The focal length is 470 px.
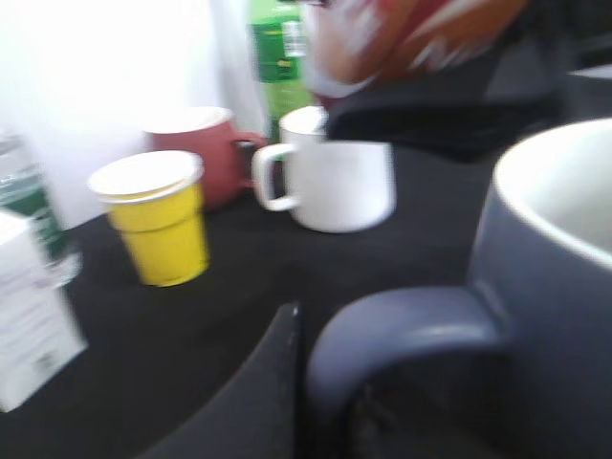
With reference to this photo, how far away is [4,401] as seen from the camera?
0.26 meters

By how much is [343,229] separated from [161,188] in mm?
144

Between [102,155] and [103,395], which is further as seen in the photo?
[102,155]

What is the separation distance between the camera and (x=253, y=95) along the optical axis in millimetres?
612

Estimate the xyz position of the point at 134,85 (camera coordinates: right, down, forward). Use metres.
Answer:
(-0.177, -0.132, 0.487)

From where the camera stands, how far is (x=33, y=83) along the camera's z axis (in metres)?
0.41

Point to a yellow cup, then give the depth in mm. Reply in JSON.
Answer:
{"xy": [163, 220], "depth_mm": 320}

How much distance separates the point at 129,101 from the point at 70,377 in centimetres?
30.1

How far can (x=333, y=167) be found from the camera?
0.35 meters

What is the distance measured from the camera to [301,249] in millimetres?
363

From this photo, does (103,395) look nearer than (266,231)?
Yes

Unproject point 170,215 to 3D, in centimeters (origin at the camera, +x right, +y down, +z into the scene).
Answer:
(-9.2, 0.1, 32.1)

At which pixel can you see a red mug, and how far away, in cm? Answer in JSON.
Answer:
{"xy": [206, 154], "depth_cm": 42.1}

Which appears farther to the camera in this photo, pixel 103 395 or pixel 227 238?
pixel 227 238

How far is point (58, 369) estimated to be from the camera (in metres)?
0.28

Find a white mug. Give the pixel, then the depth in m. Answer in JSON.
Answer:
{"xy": [335, 183], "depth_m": 0.356}

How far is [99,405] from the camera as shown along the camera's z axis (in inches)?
9.96

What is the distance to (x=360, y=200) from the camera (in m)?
0.36

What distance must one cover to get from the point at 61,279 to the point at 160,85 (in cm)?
24.2

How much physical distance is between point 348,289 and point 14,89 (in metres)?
0.33
